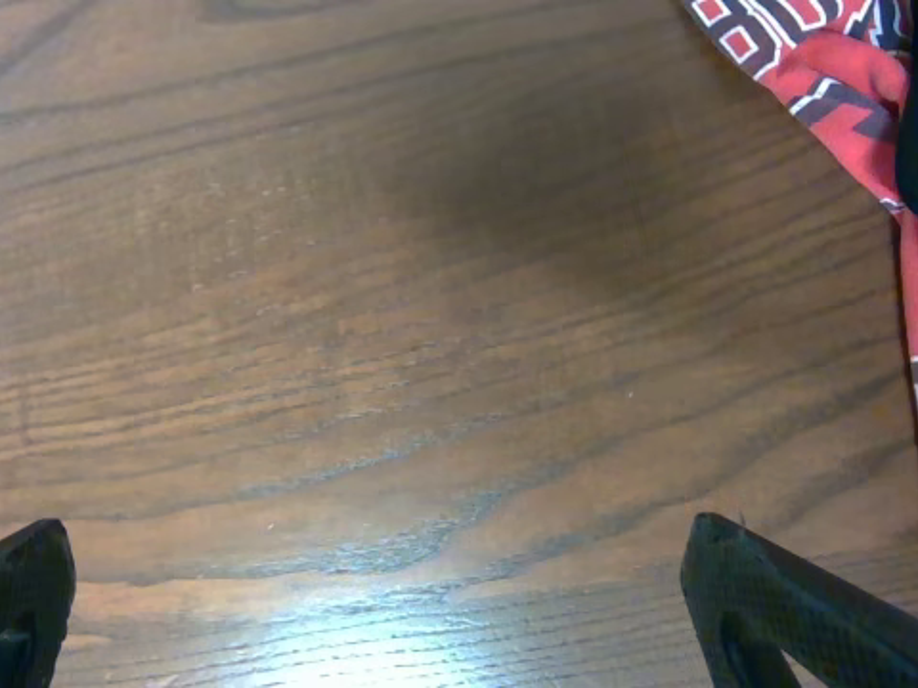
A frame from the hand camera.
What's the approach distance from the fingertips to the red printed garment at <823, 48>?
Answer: 14.6 cm
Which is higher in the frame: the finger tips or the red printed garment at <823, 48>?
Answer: the red printed garment at <823, 48>
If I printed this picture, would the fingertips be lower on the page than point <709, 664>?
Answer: no
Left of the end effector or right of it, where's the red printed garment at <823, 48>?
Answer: right
